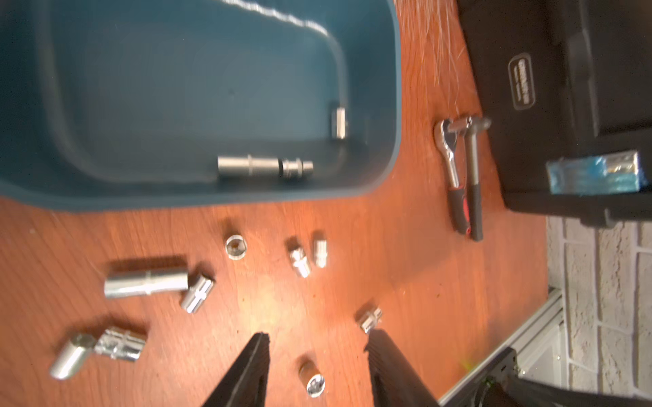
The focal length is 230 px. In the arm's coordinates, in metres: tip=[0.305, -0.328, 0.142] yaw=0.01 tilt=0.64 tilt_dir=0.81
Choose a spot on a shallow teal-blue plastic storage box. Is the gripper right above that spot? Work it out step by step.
Shallow teal-blue plastic storage box: pixel (388, 88)
Going straight down, the gripper lands at: (258, 262)
Error right in the image ≈ 0.093 m
Error up in the image ≈ 0.139 m
Image right, in the arm's axes = (cos(yaw), sin(yaw)) = (cos(0.01), sin(0.01)) = (1.000, 0.010)
Image up, in the arm's axes = (-sin(yaw), cos(yaw)) = (-0.010, 1.000)
Move = error right * image right + error up * image up = 0.093 * (1.000, 0.010) + 0.139 * (-0.010, 1.000) = (0.092, 0.140) m
Goal = tip + move = (0.305, -0.328) + (0.092, 0.140) = (0.397, -0.188) m
Length of the move = sqrt(0.092^2 + 0.140^2) = 0.168 m
Lined up (within 0.02 m)? 0.168 >= 0.02, so no
